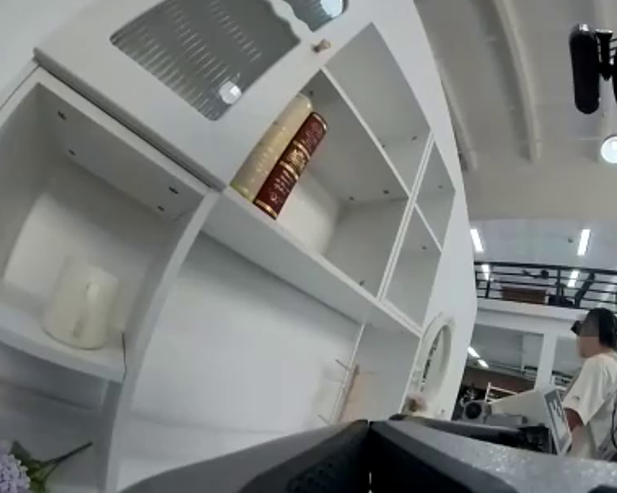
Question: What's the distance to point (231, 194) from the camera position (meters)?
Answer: 0.34 m.

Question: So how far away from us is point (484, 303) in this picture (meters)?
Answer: 3.47 m.

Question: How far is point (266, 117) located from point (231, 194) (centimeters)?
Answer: 12 cm.

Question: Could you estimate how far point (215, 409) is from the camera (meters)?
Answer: 0.50 m.

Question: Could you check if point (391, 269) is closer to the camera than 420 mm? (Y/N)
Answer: N.

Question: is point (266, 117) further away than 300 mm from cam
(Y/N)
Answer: Y.

